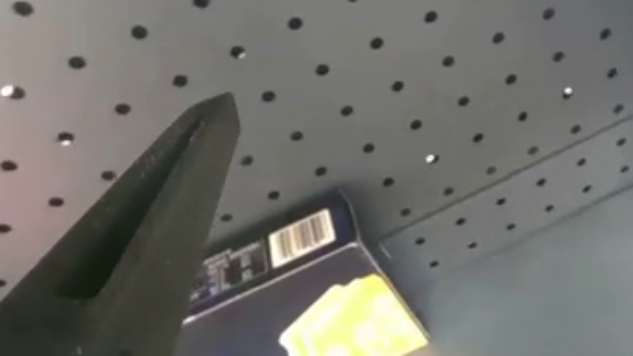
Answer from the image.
Q1. I want to know how far the surface at (x=102, y=21) is from the camera.
A) 31.5 centimetres
B) 21.8 centimetres
A1. B

Q2. I want to know how far the surface at (x=403, y=128) is from the camera.
A) 27.3 centimetres
B) 54.6 centimetres
A2. A

Q3. I want to know how far the surface at (x=28, y=85) is from the camera.
A) 14.4 centimetres
B) 23.0 centimetres
C) 9.0 centimetres
D) 36.9 centimetres
A3. B

